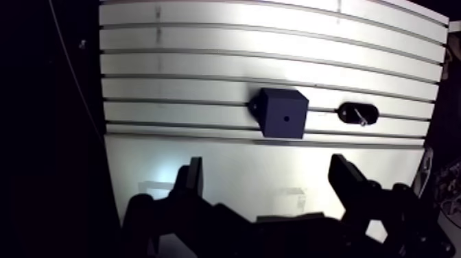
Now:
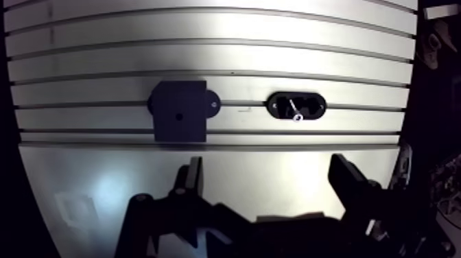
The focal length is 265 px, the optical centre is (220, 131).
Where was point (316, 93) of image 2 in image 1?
[372, 105]
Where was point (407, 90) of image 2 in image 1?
[433, 105]
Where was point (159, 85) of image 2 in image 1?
[263, 91]
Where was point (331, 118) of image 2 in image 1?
[380, 124]
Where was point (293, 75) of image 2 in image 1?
[357, 90]
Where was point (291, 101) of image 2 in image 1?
[356, 110]
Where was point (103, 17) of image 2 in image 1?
[213, 26]
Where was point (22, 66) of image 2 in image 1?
[120, 60]
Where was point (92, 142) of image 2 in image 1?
[188, 135]
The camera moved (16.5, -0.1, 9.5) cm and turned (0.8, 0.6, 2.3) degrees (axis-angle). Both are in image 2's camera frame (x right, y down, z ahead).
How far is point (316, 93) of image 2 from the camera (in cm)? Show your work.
Match in image 1: (372, 105)
Lens distortion: too large to triangulate
Depth ≈ 41.8 cm
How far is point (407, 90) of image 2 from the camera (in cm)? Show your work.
Match in image 1: (433, 105)
Lens distortion: too large to triangulate
Depth ≈ 42.2 cm
